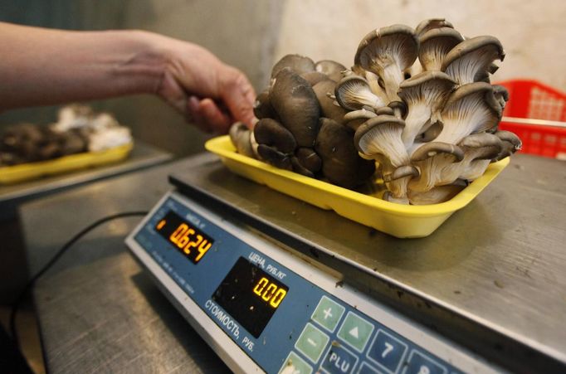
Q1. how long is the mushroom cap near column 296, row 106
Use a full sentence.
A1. The estimate for the length of the mushroom cap near column 296, row 106 is 67 millimeters.

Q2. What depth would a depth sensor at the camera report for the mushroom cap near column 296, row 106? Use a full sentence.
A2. Seen from the camera, the mushroom cap near column 296, row 106 lies at a depth of 307 millimeters.

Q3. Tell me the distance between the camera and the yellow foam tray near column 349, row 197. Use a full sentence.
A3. From where the picture was taken, the yellow foam tray near column 349, row 197 is about 280 millimeters away.

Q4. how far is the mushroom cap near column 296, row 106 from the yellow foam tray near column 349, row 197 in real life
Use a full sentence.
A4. From the yellow foam tray near column 349, row 197 to the mushroom cap near column 296, row 106 it is 87 millimeters.

